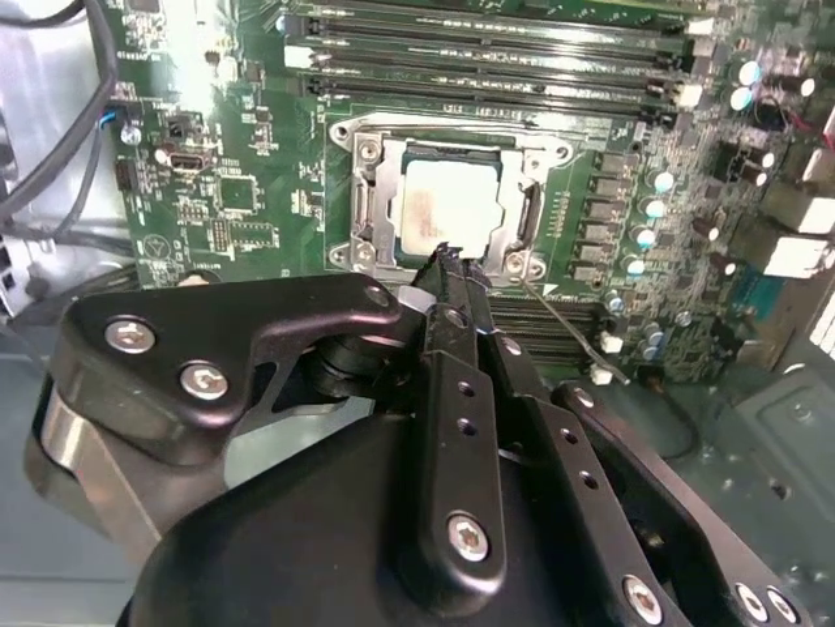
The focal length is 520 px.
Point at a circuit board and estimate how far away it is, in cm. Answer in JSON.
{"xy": [607, 118], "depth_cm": 21.4}
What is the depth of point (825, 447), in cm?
19.6
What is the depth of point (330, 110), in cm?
21.1
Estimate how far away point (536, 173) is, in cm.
22.0
